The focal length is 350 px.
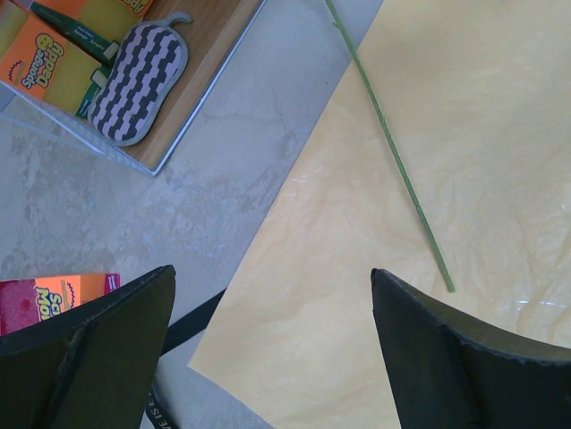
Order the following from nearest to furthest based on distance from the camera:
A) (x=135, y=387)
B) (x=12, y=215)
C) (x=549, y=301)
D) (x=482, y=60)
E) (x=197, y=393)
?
(x=135, y=387)
(x=549, y=301)
(x=482, y=60)
(x=197, y=393)
(x=12, y=215)

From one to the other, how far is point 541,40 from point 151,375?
1.439 feet

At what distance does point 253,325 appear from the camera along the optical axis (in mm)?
370

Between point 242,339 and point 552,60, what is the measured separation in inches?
16.63

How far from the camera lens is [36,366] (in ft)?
0.22

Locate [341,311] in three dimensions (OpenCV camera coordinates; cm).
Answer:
(5.7, 9.8, 35.1)

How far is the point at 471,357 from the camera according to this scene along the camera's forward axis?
0.07 m

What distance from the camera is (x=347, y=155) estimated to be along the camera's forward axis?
371 mm

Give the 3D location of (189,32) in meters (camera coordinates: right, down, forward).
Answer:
(-0.116, -0.220, 0.422)

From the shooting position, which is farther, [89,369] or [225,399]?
[225,399]

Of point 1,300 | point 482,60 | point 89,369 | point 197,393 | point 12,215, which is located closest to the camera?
point 89,369

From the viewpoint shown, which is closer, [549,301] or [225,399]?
[549,301]

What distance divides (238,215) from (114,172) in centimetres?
17.7

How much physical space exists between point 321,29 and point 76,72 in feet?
0.93

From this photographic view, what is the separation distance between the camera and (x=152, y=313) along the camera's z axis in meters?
0.12

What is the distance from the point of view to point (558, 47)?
0.34 meters

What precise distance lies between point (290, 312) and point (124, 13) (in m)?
0.40

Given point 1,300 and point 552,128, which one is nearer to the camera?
point 552,128

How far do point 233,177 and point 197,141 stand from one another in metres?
0.07

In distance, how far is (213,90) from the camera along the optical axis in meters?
0.42

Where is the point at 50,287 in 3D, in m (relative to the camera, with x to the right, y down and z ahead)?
(-0.265, 0.083, 0.393)

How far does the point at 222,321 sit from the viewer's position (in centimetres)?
37.7

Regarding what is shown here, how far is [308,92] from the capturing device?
1.290ft
